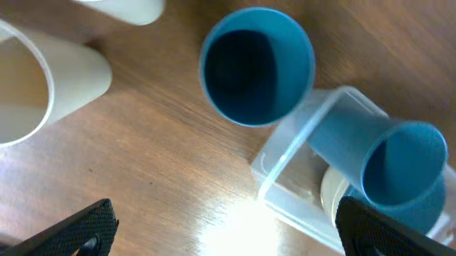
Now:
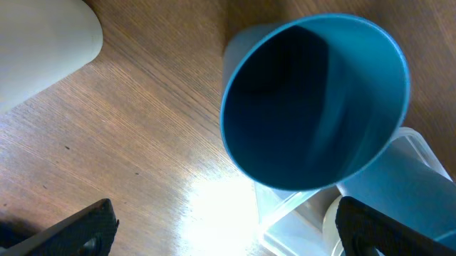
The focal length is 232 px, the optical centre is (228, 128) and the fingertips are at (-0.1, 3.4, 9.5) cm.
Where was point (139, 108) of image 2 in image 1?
[145, 124]
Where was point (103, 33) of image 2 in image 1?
[112, 70]
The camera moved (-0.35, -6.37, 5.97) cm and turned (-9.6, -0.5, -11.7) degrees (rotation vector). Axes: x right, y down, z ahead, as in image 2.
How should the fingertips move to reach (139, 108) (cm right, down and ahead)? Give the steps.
Match in image 1: (145, 124)
Lens distortion: small
With the camera's turn undone = (145, 124) rotated by (9.6, 0.5, 11.7) degrees = (152, 68)
Shift in y = 68 - 108 = -40 px
Pixels from centre = 68 - 128 = -60 px
Depth = (focal length · move down - pixels from centre · move ahead) / shift = (232 · (-6.37) - (-60) · 5.97) / (-40) = (-1477.84 - (-358.2)) / (-40) = -1119.64 / (-40) = 28.0 cm
Right of the camera = (x - centre x) · depth / focal length = (139 - 228) · 28.0 / 232 = -10.7 cm
Down from the camera = (y - centre y) · depth / focal length = (108 - 128) · 28.0 / 232 = -2.4 cm
From the fingertips = (right, down, depth) - fingertips = (-10.7, -2.4, 28.0) - (-0.1, 3.4, 9.5) = (-10.6, -5.8, 18.5) cm
Would the fingertips close on that exact spot? no
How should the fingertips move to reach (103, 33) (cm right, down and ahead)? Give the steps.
Match in image 1: (112, 70)
Lens distortion: small
With the camera's turn undone = (112, 70) rotated by (9.6, 0.5, 11.7) degrees = (126, 3)
Shift in y = 3 - 33 = -30 px
Pixels from centre = 3 - 128 = -125 px
Depth = (focal length · move down - pixels from centre · move ahead) / shift = (232 · (-6.37) - (-125) · 5.97) / (-30) = (-1477.84 - (-746.25)) / (-30) = -731.59 / (-30) = 24.4 cm
Right of the camera ≈ -13.3 cm
Down from the camera ≈ -10.2 cm
From the fingertips = (right, down, depth) - fingertips = (-13.3, -10.2, 24.4) - (-0.1, 3.4, 9.5) = (-13.2, -13.6, 14.9) cm
Would the fingertips close on that exact spot? no
